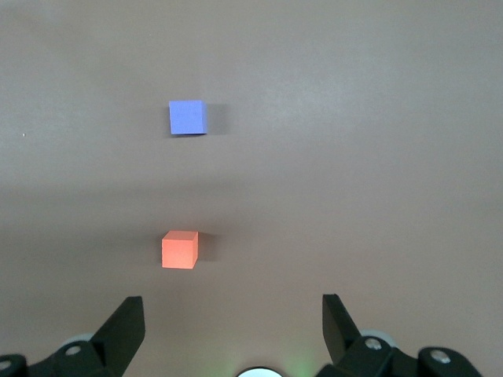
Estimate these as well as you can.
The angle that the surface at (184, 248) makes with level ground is 8 deg.
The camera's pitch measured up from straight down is 11 deg.
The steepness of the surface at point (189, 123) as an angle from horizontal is 1 deg.
